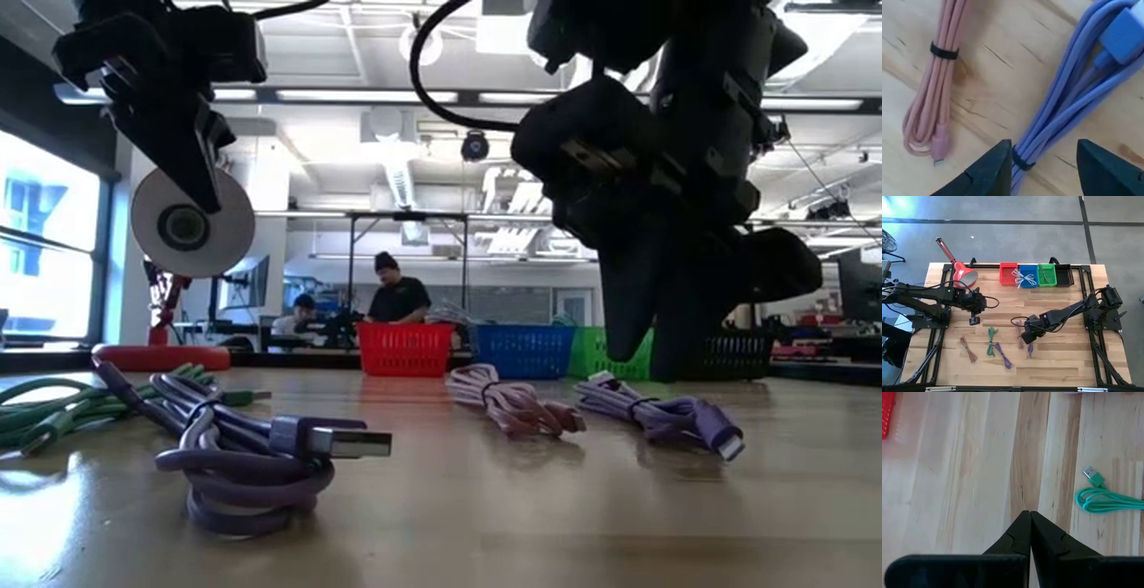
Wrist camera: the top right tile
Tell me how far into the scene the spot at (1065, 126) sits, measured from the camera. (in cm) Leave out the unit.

11.7

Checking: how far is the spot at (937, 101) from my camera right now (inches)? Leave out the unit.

5.7

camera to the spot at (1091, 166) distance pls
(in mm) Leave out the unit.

86

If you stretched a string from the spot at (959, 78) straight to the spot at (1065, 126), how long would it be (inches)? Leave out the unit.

2.6

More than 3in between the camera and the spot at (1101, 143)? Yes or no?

Yes

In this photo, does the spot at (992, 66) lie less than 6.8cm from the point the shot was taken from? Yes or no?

No

